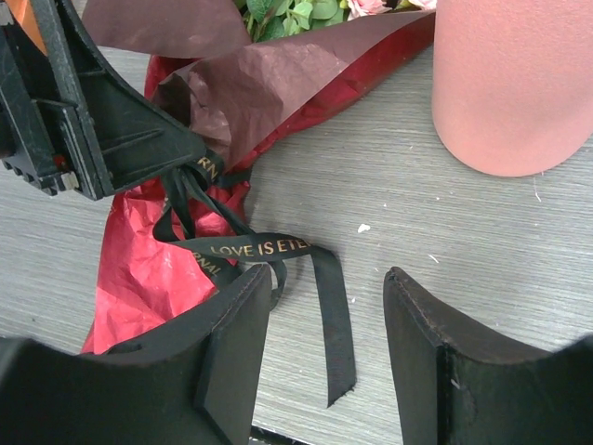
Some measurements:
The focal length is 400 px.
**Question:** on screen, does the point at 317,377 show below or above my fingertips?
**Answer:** below

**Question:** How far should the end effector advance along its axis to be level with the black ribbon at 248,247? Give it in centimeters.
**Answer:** 10.7 centimeters

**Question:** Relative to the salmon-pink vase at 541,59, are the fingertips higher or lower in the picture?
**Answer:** lower

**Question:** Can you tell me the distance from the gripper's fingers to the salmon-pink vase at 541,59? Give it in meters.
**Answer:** 0.127 meters

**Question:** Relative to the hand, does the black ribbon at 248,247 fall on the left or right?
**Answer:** left

